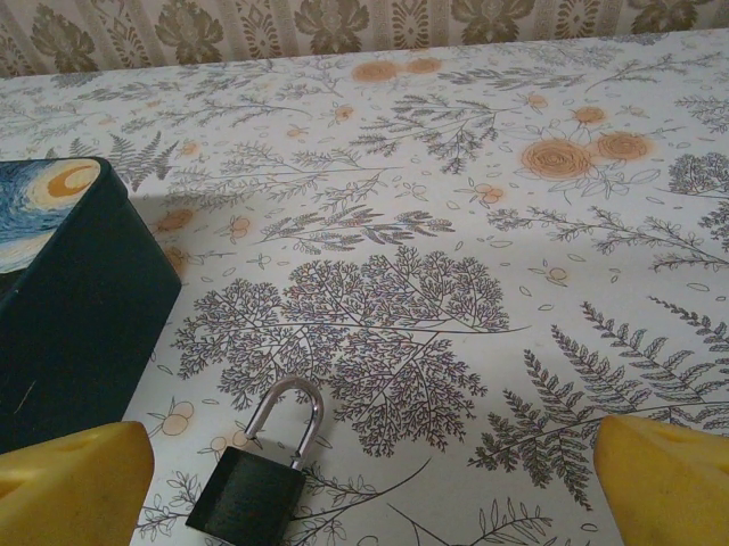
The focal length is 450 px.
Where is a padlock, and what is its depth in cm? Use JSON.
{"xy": [244, 506], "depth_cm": 14.8}
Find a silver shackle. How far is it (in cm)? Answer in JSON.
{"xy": [289, 383], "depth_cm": 16.3}
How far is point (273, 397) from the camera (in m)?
0.161
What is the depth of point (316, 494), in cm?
15.9
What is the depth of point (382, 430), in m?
0.171
